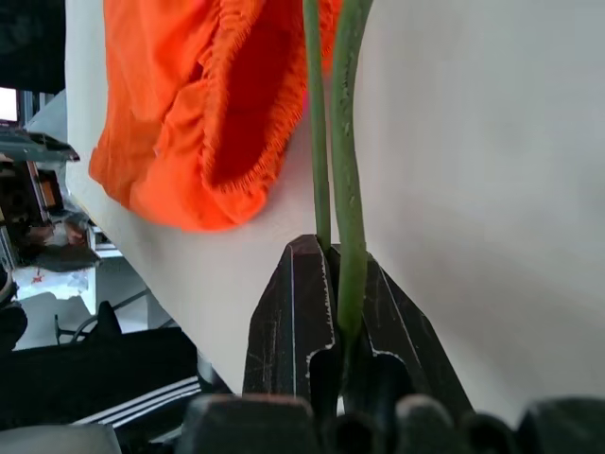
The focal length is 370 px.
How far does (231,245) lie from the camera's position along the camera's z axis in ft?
0.605

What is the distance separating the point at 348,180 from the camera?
0.066m

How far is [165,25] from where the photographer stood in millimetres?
178

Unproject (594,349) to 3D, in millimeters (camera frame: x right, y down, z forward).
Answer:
(66, 28, 82)

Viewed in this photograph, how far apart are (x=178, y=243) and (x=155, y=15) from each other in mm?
129

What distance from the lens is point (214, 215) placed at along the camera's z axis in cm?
18.4

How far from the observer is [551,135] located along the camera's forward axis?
8.7cm

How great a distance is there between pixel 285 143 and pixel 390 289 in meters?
0.092

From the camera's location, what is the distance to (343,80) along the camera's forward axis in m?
0.065

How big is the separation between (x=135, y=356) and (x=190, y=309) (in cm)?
75.1

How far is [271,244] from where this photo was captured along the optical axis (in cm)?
15.9

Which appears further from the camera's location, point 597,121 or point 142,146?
point 142,146

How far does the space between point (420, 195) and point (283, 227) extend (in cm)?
6.0

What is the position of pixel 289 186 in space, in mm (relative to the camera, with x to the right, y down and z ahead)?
(-3, -15, 148)

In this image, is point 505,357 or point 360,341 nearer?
point 360,341

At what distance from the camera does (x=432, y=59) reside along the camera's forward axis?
10.7 cm

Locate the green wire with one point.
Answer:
(350,143)

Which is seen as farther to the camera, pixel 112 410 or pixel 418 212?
pixel 112 410
